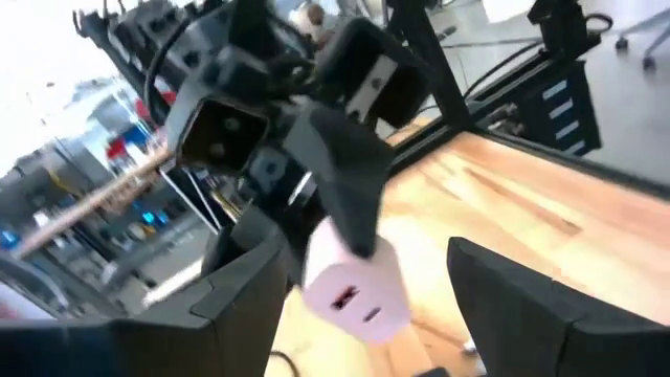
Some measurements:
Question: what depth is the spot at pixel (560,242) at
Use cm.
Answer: 31.7 cm.

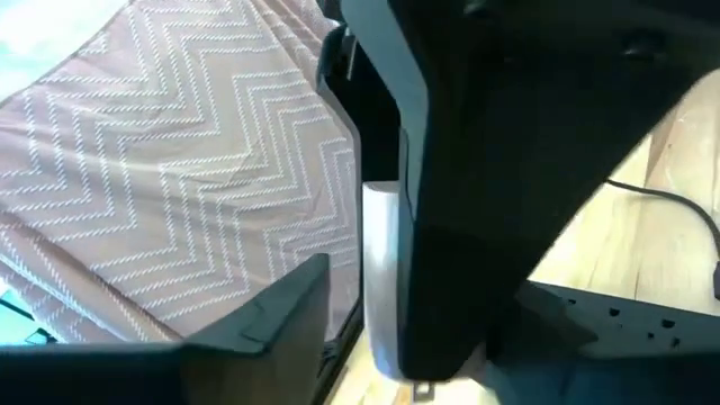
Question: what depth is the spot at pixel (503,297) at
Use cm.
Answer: 7.3 cm.

